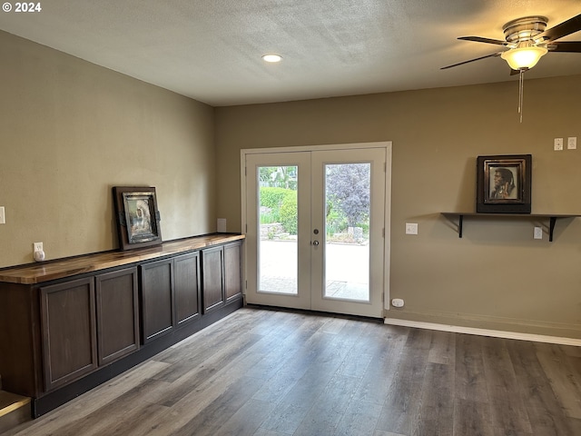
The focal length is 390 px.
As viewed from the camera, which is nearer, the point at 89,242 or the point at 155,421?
the point at 155,421

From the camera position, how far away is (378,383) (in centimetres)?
310

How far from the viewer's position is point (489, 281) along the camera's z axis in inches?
163

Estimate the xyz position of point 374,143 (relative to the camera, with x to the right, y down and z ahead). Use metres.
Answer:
(0.96, -0.85, 4.48)

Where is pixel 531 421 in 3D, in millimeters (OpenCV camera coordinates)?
(1579, 1335, 2578)

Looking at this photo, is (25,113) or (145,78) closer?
(25,113)

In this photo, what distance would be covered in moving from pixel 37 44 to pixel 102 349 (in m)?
2.38

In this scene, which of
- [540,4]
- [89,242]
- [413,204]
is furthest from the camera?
[413,204]

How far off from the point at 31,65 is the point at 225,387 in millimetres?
2839

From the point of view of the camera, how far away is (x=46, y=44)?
3020 millimetres

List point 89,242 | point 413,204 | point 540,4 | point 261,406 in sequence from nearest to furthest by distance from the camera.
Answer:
1. point 540,4
2. point 261,406
3. point 89,242
4. point 413,204

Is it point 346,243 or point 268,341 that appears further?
point 346,243

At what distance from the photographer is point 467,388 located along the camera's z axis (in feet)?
9.90

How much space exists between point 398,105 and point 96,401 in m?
3.98

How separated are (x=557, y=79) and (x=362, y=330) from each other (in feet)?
10.4

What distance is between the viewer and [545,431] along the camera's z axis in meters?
2.48

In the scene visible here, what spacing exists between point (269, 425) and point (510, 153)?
3.44 meters

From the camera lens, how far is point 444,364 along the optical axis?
3.44 metres

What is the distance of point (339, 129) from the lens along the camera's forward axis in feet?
15.3

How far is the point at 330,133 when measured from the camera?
4.69 m

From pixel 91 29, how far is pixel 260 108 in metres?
2.51

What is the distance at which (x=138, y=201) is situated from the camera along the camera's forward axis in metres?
3.93

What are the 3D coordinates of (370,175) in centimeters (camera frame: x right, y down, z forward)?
(92, -48, 451)
